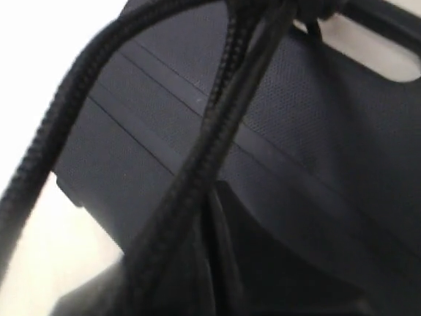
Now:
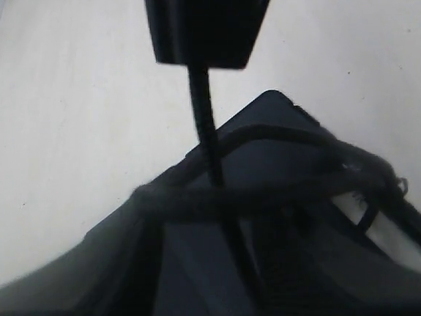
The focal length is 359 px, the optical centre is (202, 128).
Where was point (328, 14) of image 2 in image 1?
out of view
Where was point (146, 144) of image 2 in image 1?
[83, 38]
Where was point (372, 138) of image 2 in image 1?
out of view
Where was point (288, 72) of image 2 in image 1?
out of view
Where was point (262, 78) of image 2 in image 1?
out of view
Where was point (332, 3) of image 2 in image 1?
out of view
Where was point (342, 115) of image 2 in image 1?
out of view
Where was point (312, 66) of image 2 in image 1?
out of view
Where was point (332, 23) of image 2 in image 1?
out of view
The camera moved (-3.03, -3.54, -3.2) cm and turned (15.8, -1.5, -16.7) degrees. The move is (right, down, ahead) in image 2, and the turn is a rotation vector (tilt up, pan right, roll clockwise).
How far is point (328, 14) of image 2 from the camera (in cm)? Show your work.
Match in image 1: out of view, so can't triangulate
Depth by eye: about 42.3 cm
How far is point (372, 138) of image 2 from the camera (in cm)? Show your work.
Match in image 1: out of view, so can't triangulate
Depth by eye: about 32.5 cm
